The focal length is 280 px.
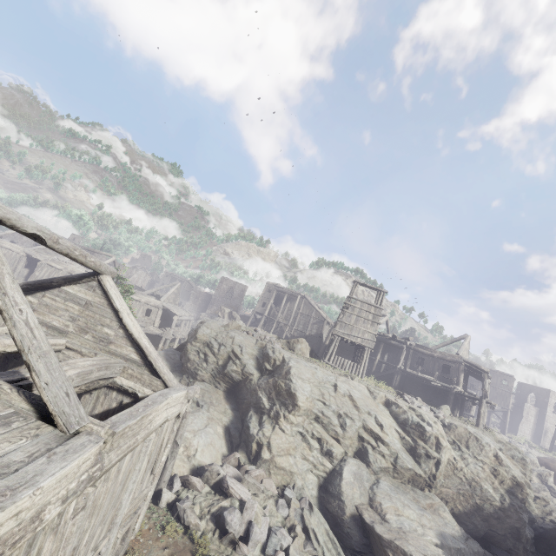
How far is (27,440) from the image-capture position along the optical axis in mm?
4270

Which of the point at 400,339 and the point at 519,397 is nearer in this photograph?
the point at 400,339

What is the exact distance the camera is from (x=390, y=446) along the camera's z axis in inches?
617

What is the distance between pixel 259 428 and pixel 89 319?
33.4ft

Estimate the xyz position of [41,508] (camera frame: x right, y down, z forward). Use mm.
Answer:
(-3117, 3037, 3660)

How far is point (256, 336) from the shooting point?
21.3 m

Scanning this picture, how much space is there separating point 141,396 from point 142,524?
4429 mm

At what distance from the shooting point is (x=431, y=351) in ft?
95.7

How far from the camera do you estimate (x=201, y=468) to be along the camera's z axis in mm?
12180

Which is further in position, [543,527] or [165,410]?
[543,527]

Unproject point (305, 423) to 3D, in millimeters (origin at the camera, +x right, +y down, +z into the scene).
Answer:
(1517, 8068, 15414)

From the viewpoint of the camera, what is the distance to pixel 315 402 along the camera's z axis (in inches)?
637

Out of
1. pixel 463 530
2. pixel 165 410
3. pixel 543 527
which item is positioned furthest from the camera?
pixel 543 527

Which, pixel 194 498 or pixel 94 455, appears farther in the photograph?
pixel 194 498

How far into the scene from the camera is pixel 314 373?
17.8m

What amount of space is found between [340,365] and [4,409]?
22.8 metres

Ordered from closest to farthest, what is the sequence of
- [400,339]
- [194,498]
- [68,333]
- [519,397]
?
[68,333]
[194,498]
[400,339]
[519,397]

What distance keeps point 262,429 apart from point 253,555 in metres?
5.28

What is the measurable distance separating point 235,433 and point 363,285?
17892 millimetres

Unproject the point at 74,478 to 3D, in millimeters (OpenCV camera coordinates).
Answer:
(-3123, 3070, 4262)

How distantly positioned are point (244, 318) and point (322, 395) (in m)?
41.8

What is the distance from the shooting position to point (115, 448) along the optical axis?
5434 mm

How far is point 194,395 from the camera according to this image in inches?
413
